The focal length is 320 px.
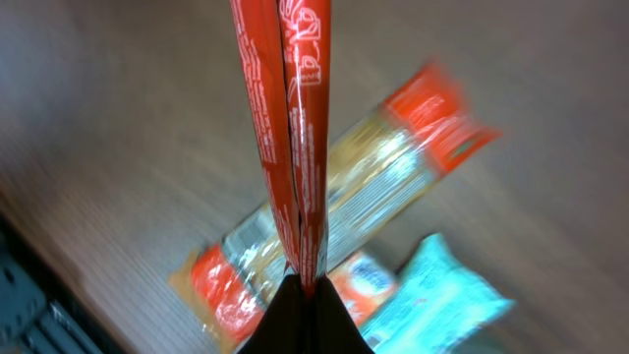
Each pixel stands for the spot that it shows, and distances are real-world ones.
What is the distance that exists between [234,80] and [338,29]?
11.1 cm

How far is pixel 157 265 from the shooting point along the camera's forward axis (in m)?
0.318

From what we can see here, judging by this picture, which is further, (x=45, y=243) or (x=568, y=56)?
(x=45, y=243)

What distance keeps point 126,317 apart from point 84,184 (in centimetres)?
14.4

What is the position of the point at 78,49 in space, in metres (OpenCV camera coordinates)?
(-0.247, -0.133, 0.333)

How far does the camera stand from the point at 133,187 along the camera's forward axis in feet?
1.064

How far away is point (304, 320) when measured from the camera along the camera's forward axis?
0.254 feet

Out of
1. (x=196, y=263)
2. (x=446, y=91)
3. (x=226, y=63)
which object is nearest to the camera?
(x=446, y=91)

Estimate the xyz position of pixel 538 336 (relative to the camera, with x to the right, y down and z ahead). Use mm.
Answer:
(194, 138, 271)

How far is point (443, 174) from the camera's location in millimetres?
261

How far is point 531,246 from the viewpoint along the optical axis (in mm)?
273

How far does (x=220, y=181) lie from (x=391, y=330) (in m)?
0.205

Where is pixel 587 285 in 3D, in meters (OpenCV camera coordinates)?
(0.233, 0.093, 0.267)

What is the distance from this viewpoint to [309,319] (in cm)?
7.8

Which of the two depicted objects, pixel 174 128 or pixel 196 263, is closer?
pixel 196 263

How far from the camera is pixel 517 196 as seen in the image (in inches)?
10.84

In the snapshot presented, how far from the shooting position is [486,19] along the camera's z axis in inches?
11.08

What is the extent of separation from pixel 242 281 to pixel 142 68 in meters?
0.236

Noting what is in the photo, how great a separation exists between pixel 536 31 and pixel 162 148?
0.363 m

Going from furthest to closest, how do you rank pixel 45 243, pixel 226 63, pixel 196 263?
pixel 45 243, pixel 226 63, pixel 196 263

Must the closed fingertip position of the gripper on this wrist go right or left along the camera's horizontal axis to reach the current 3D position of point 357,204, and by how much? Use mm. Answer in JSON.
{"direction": "right", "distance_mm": 37}

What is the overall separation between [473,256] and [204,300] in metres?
0.240

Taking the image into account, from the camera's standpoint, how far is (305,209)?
0.277 ft

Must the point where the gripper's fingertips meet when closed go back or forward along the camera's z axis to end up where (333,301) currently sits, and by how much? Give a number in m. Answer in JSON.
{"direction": "back", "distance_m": 0.020}

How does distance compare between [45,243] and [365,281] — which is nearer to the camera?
[365,281]

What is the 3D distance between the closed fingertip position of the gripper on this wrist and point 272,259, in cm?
18.2

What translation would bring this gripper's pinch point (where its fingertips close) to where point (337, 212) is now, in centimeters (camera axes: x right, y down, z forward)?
(2.1, -0.4, 16.7)
